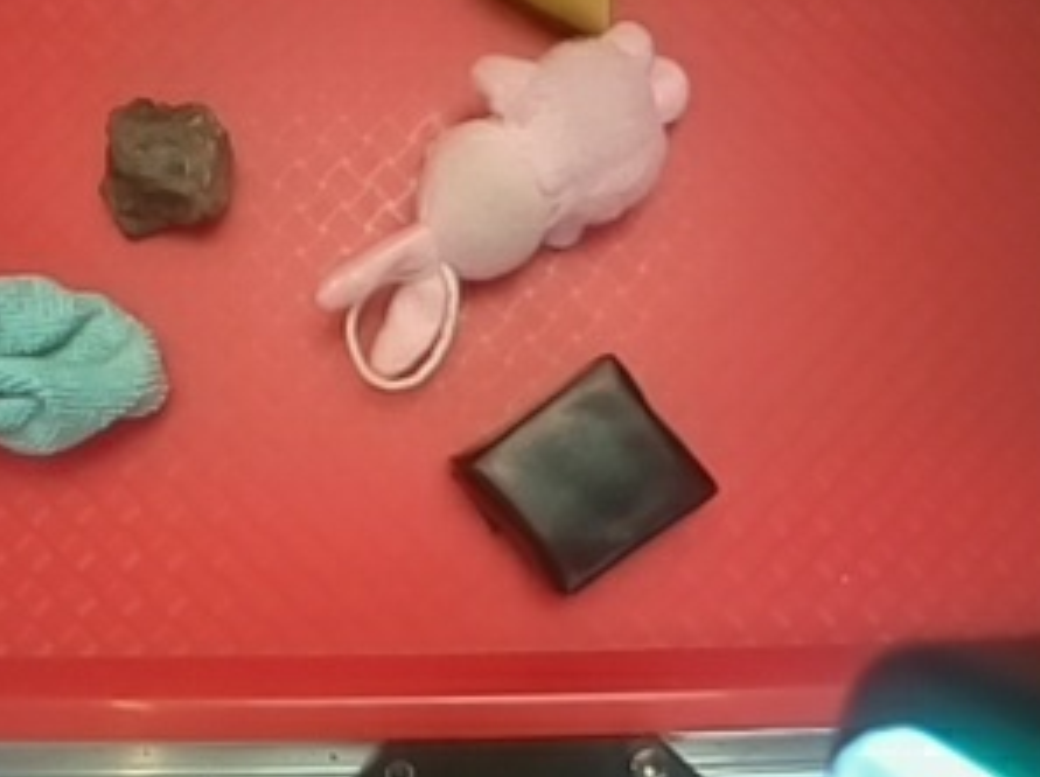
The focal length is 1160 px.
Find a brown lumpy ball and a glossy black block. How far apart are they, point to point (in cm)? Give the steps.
Brown lumpy ball: pixel (166, 162), depth ≈ 26.8 cm
Glossy black block: pixel (586, 470), depth ≈ 27.1 cm
Offset across the image ≈ 12.1 cm
Depth offset = 27.1 - 26.8 = 0.3 cm
Total distance = sqrt(offset across the image^2 + depth offset^2) = sqrt(12.1^2 + 0.3^2) = 12.1 cm
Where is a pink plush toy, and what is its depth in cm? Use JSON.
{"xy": [541, 162], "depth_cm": 25.9}
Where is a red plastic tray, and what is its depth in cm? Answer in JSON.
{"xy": [404, 635], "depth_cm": 28.7}
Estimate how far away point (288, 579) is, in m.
0.288
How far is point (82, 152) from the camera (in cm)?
29.7
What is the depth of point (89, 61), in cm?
29.9
